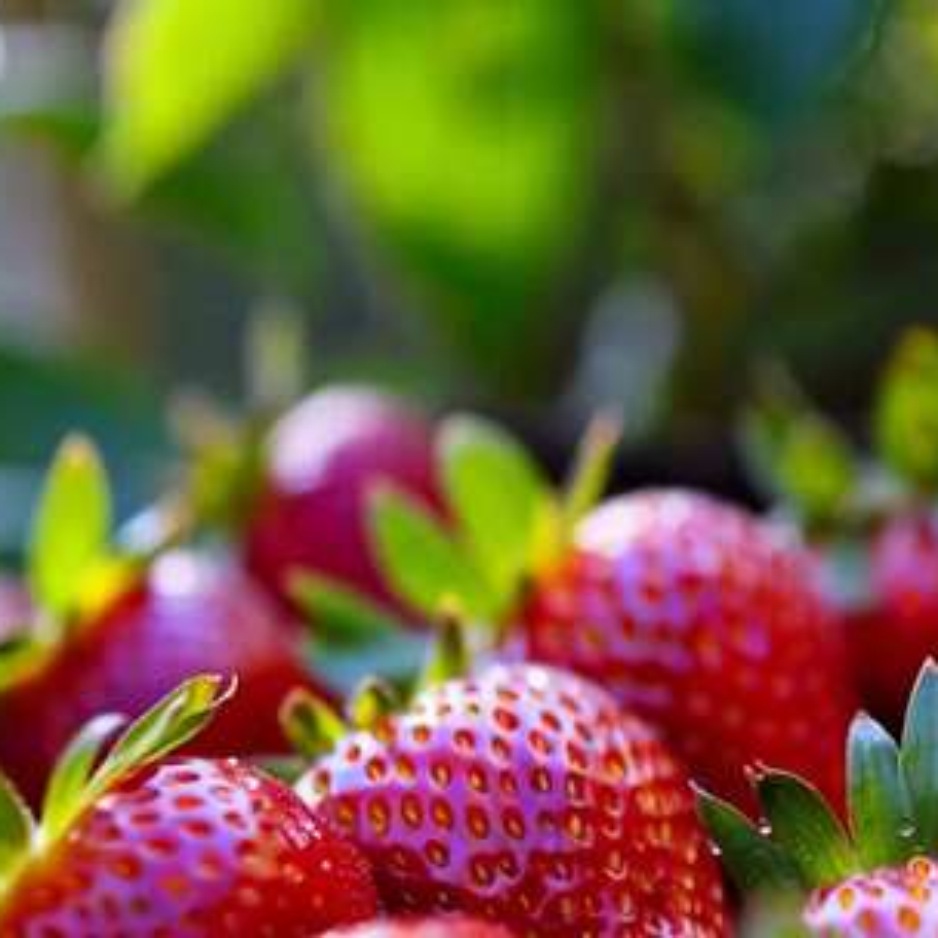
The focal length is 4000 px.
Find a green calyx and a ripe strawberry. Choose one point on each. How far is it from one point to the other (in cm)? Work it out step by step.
Green calyx: at (880, 806), depth ≈ 31.5 cm
Ripe strawberry: at (637, 603), depth ≈ 38.1 cm
Difference across the image ≈ 2.4 cm
Depth difference = 38.1 − 31.5 = 6.6 cm
Straight-line distance = √(difference across the image² + depth difference²) = √(2.4² + 6.6²) = 7.0 cm
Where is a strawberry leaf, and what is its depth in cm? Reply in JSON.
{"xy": [936, 763], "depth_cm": 31.8}
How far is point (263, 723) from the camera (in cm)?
40.7
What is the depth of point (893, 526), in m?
0.425
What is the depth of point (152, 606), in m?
0.413
